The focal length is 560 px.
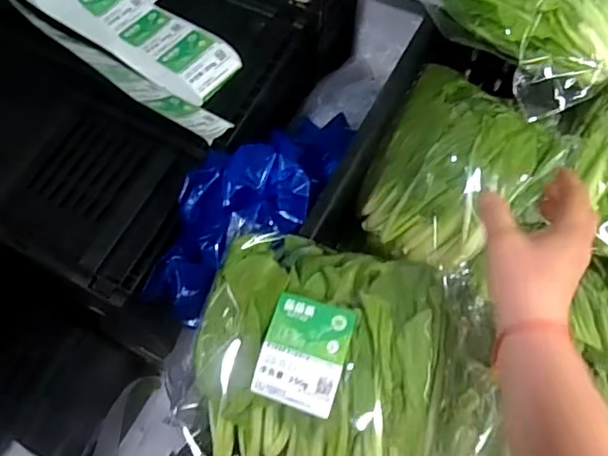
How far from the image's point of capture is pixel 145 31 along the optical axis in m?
0.640

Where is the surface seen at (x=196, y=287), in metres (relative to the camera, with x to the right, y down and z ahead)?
(-0.099, 0.054, 0.503)

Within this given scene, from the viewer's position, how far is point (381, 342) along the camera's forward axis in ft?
1.374

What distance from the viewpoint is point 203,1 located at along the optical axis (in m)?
0.676

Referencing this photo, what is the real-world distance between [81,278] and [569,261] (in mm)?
417

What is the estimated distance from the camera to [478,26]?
509 millimetres

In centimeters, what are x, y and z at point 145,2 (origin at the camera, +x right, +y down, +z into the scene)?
(-19.8, -28.2, 66.5)

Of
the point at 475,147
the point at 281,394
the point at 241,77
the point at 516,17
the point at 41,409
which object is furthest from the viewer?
the point at 41,409

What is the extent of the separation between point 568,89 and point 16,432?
0.815 metres

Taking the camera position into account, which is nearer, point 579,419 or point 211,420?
point 579,419

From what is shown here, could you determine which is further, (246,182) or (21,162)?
(21,162)

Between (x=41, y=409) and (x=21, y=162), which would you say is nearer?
(x=21, y=162)

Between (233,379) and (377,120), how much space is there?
1.021 feet

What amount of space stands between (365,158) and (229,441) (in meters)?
0.347

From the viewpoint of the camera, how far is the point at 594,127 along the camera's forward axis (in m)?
0.600

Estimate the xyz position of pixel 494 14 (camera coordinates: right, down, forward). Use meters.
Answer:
(0.159, -0.181, 0.476)

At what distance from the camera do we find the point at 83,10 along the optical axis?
25.93 inches

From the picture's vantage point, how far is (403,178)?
60.4 centimetres

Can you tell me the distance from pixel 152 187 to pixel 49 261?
0.421ft

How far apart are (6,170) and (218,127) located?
23.5 cm

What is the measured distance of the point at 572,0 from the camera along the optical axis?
0.481 metres

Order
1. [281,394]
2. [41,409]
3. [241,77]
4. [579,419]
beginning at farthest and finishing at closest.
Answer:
[41,409] → [241,77] → [281,394] → [579,419]

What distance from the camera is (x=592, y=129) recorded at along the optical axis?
600 mm
